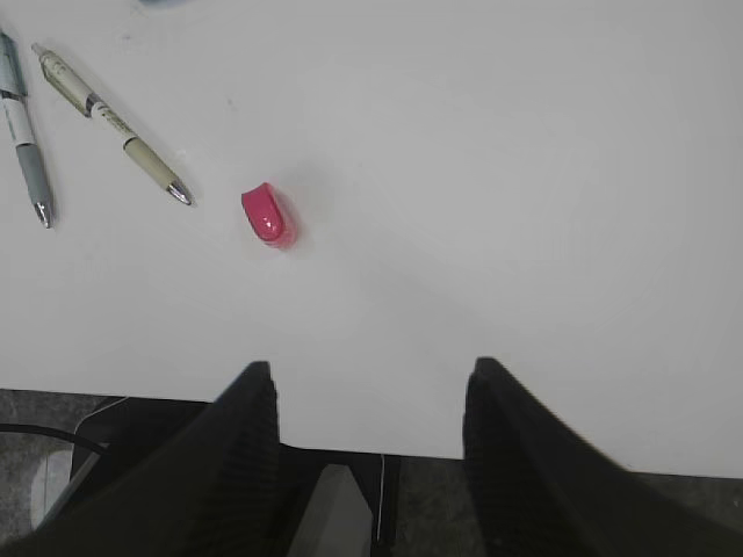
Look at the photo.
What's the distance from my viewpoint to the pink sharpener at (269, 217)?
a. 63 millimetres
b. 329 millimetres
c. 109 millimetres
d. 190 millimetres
b
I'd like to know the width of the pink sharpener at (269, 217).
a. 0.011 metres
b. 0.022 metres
b
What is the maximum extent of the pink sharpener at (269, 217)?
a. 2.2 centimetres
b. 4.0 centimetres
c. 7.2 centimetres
b
